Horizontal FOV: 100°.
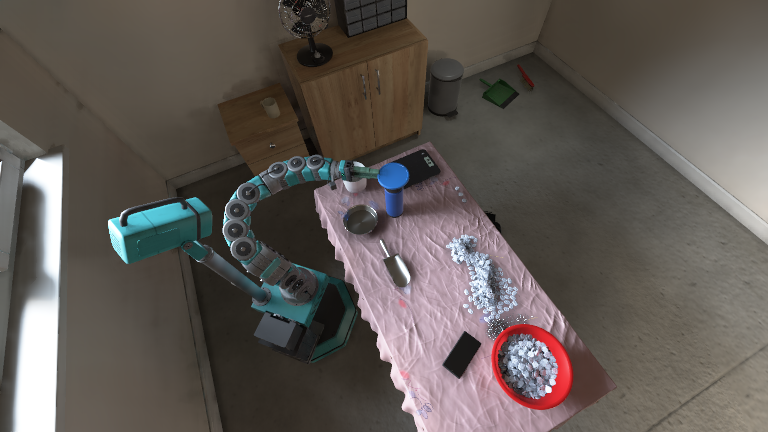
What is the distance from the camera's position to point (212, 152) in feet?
7.75

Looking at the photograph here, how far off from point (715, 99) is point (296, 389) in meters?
2.99

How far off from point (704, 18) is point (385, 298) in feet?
7.93

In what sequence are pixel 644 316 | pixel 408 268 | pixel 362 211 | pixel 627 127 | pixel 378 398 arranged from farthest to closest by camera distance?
pixel 627 127 > pixel 644 316 > pixel 378 398 > pixel 362 211 > pixel 408 268

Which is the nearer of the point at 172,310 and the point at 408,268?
the point at 408,268

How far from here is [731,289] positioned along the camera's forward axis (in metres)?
1.89

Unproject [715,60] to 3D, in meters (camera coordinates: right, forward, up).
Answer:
(1.937, 1.891, 0.908)

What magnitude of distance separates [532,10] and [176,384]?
11.473ft

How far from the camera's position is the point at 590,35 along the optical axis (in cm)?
250.1

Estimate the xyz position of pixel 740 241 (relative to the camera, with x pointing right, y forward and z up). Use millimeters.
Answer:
(2239, 2032, -160)

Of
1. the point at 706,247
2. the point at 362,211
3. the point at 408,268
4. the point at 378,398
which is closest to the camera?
the point at 408,268

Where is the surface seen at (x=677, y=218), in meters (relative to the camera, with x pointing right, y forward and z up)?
(1.933, 2.131, -0.016)

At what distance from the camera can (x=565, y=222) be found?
2156 mm

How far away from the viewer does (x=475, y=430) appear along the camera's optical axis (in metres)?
1.03

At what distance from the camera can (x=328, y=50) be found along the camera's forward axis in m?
1.86

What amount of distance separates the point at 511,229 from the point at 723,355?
1.24 m

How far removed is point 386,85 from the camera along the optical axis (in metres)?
2.02

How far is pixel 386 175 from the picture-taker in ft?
4.01

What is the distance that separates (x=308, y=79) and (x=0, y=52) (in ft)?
4.10

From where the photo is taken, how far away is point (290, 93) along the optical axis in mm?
2268

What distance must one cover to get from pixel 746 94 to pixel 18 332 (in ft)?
11.26

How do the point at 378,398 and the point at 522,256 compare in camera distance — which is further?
the point at 522,256

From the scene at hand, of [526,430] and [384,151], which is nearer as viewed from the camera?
[526,430]
